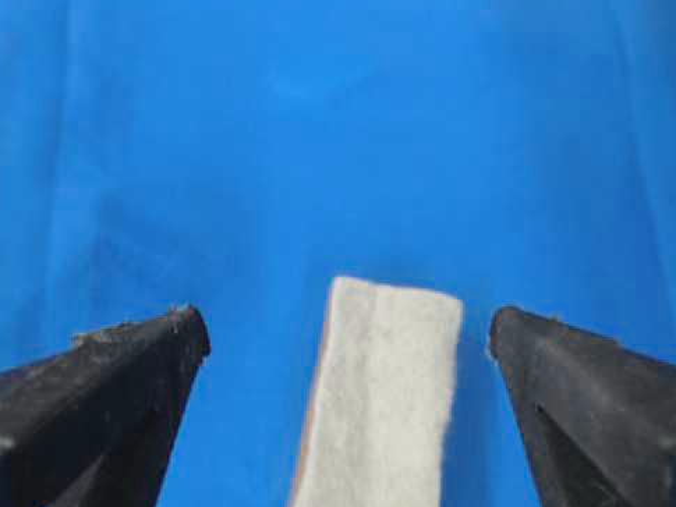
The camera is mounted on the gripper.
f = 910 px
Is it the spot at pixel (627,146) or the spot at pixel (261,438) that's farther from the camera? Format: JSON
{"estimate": "spot at pixel (627,146)"}
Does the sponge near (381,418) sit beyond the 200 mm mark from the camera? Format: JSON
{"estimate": true}
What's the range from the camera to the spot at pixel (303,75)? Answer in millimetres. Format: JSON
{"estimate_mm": 469}
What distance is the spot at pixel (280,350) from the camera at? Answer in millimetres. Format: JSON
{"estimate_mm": 391}
